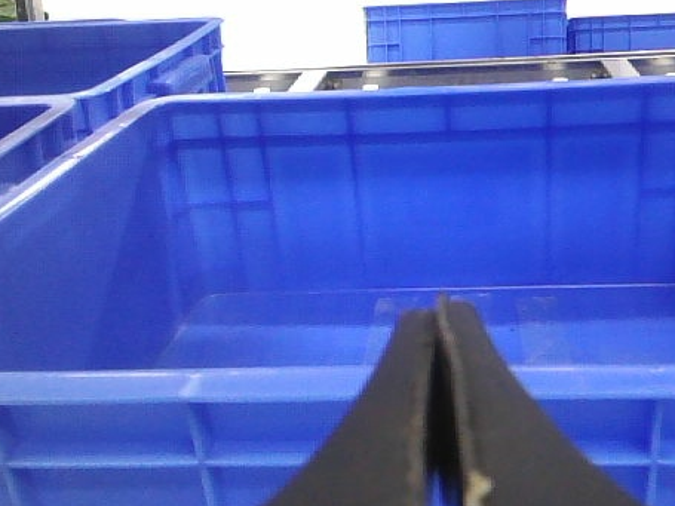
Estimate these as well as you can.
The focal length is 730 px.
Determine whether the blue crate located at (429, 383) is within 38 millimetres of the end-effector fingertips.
Yes
